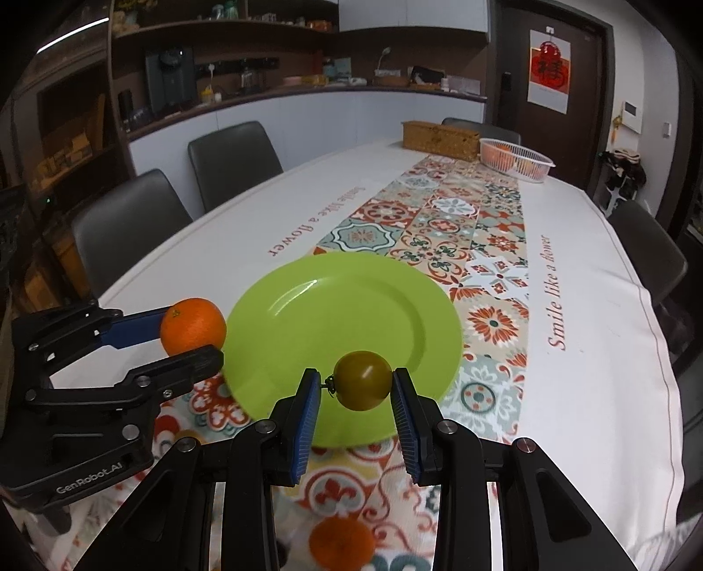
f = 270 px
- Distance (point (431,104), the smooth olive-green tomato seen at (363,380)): 74.4 inches
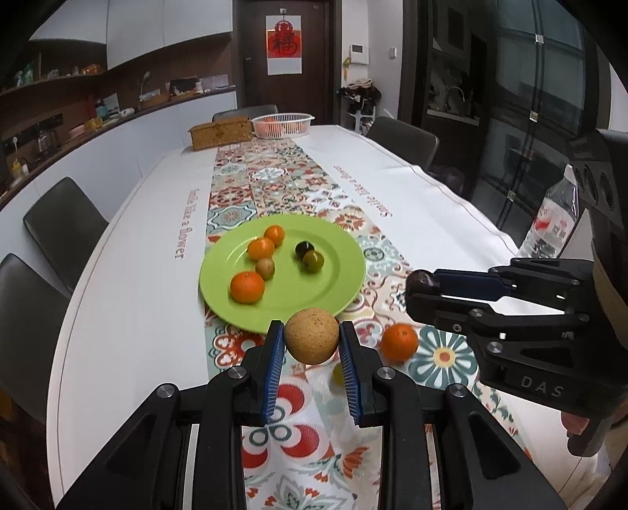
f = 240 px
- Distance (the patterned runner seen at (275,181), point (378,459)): 22.1 inches
